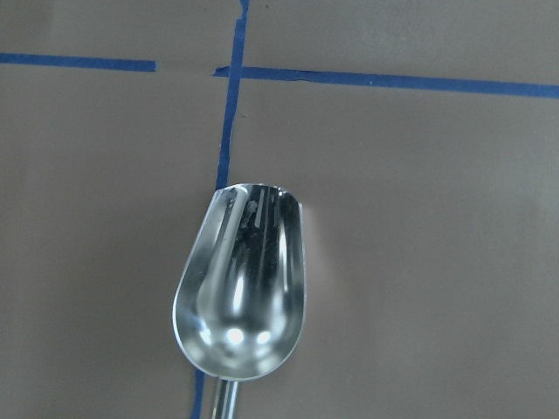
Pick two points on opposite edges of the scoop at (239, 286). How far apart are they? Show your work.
Physical span ≈ 15.1 cm
Edge pixels: (239, 184), (239, 381)
Apparent span = 381 − 184 = 197 px
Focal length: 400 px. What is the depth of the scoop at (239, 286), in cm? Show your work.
Depth = focal length × physical span / apparent span = 400 × 15.1 / 197 = 30.7 cm
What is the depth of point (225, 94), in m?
0.346
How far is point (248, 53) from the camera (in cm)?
34.4
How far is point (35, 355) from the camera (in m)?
0.362
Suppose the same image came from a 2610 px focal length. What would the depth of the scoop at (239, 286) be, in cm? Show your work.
Depth = focal length × physical span / apparent span = 2610 × 15.1 / 197 = 200.1 cm
